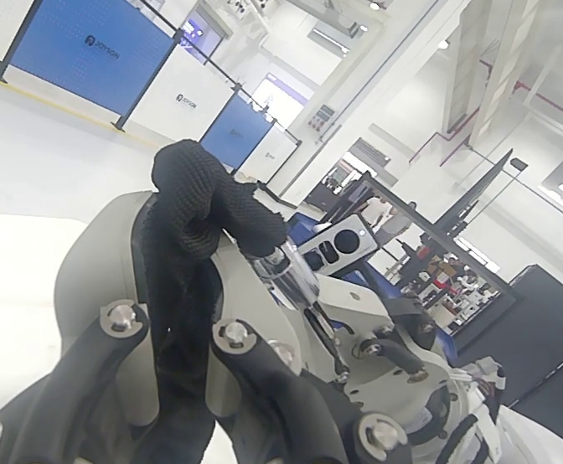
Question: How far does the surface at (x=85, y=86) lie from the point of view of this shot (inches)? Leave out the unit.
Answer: 137

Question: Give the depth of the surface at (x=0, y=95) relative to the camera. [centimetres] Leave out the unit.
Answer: 262

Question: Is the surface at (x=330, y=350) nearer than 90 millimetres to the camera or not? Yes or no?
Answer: no

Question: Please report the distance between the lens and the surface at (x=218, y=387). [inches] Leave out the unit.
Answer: 4

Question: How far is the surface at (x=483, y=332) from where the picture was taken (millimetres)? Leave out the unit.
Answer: 1883

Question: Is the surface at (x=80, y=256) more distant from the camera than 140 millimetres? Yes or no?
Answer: no

